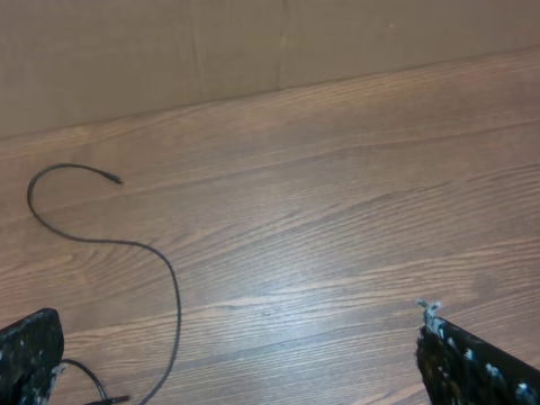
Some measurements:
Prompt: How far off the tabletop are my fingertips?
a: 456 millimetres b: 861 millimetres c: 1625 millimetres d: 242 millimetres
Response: a

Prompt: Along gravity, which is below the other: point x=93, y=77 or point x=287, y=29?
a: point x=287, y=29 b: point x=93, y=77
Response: b

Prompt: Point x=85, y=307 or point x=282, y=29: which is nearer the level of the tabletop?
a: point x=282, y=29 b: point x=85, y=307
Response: b

